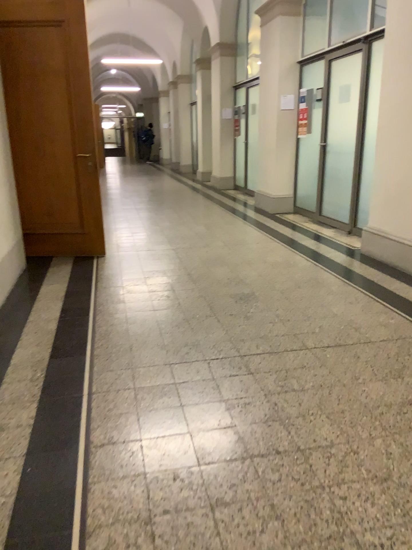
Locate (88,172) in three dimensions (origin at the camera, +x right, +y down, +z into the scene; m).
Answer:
(-1.15, -0.95, 4.48)

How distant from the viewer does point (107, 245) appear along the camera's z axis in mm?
4949

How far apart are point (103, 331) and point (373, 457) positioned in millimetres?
1767

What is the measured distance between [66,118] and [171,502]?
3.76m

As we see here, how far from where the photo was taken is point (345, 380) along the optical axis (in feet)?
7.50

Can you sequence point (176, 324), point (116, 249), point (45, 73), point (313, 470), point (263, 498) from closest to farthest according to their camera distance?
point (263, 498), point (313, 470), point (176, 324), point (45, 73), point (116, 249)

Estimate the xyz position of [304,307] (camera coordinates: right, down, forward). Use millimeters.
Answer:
(714, 274, 3260)

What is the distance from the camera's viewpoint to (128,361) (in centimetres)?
250

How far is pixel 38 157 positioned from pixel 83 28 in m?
1.25

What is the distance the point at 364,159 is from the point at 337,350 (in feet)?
8.29

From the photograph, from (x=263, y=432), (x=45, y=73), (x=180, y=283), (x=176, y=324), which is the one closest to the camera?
(x=263, y=432)

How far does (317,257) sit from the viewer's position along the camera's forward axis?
4453 mm

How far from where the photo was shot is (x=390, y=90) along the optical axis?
414 cm

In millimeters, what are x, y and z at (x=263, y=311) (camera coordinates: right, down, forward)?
(410, 297, 3174)

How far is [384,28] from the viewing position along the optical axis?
4.02m

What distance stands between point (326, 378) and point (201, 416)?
2.34ft

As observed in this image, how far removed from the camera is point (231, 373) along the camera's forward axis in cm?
235

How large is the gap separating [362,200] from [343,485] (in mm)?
3449

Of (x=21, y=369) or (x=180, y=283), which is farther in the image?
(x=180, y=283)

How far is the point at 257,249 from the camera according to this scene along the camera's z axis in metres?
4.80

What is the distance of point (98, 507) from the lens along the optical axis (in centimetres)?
151

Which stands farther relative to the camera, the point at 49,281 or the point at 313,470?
the point at 49,281

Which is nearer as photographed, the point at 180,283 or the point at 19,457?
the point at 19,457
